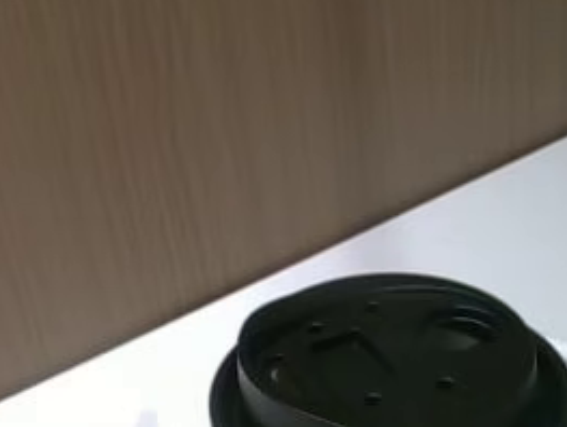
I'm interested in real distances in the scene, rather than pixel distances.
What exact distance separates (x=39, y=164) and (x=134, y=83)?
2.08 inches

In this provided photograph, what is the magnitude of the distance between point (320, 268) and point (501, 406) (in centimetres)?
26.6

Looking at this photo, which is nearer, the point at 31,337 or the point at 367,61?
the point at 31,337

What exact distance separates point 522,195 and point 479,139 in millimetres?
39

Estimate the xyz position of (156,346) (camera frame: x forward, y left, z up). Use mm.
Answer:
(408, 61, -64)

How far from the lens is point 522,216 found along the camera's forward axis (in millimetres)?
476

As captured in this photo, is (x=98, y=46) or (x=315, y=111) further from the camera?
(x=315, y=111)

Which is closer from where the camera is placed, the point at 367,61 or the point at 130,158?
the point at 130,158

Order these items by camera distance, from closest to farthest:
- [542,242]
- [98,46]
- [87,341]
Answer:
[98,46] < [87,341] < [542,242]

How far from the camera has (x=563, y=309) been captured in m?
0.406

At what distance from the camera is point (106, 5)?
1.110 ft

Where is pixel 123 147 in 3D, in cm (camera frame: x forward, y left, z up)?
(36.6, 6.9, 2.9)

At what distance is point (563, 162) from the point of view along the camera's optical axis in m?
0.521

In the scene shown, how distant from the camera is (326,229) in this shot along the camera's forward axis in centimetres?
45.9

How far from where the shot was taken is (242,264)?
1.422 feet

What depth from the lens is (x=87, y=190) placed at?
36.3 centimetres

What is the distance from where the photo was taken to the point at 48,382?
38.8cm

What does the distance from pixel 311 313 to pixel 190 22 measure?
0.182 m

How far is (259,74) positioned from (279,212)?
2.89 inches

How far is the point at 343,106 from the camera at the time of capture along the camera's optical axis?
1.421ft

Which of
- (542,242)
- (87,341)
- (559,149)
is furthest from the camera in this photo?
(559,149)

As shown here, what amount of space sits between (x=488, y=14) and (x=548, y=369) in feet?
0.978

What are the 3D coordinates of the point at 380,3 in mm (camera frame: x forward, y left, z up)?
(423, -43, 97)
